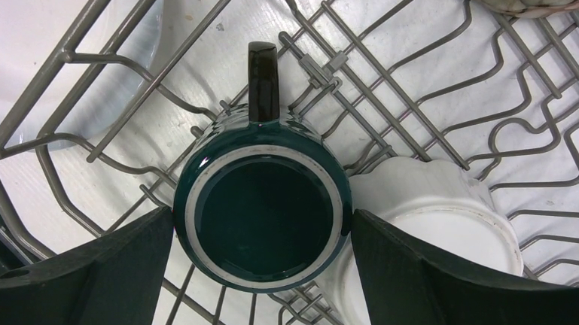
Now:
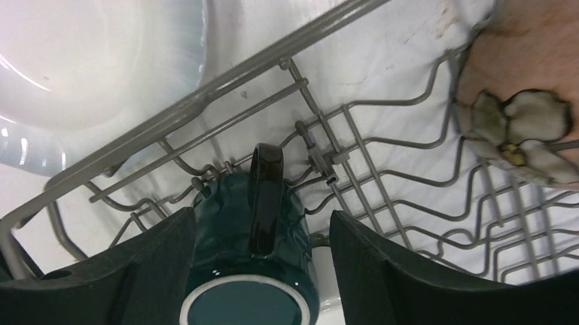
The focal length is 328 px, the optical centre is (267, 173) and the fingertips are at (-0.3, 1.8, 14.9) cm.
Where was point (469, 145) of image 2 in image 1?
[478, 1]
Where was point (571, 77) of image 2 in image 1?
out of view
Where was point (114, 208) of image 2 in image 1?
[117, 169]
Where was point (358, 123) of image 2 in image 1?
[345, 19]
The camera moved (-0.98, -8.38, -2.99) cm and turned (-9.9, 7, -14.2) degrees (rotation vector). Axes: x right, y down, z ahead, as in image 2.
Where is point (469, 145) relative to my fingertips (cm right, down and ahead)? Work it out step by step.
In image 1: (478, 1)
Lens distortion: small
With the camera's turn undone = (478, 1) rotated by (9.9, -7, 14.2) degrees = (484, -5)
Disparity in y = -5 - 145 = -150 px
Pixels from centre = -5 - 173 = -178 px
Depth = (focal length * move down - pixels from centre * move ahead) / disparity = (328 * (-8.38) - (-178) * (-2.99)) / (-150) = (-2748.64 - 532.22) / (-150) = -3280.86 / (-150) = 21.9 cm
Right of the camera = (x - centre x) * depth / focal length = (469 - 267) * 21.9 / 328 = 13.5 cm
Down from the camera = (y - centre y) * depth / focal length = (145 - 173) * 21.9 / 328 = -1.9 cm
From the fingertips = (right, down, depth) - fingertips = (13.5, -1.9, 21.9) - (-0.3, 1.8, 14.9) = (13.8, -3.7, 7.0) cm
Would closing now pinch that exact spot? no
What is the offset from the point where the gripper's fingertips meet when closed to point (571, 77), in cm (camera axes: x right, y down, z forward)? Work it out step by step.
In image 1: out of view, so can't triangulate
Estimated depth: about 14.2 cm
Right of the camera = (x - centre x) * depth / focal length = (571 - 267) * 14.2 / 328 = 13.2 cm
Down from the camera = (y - centre y) * depth / focal length = (77 - 173) * 14.2 / 328 = -4.2 cm
From the fingertips = (right, down, depth) - fingertips = (13.2, -4.2, 14.2) - (-0.3, 1.8, 14.9) = (13.5, -6.0, -0.7) cm
Would closing now pinch that exact spot? no
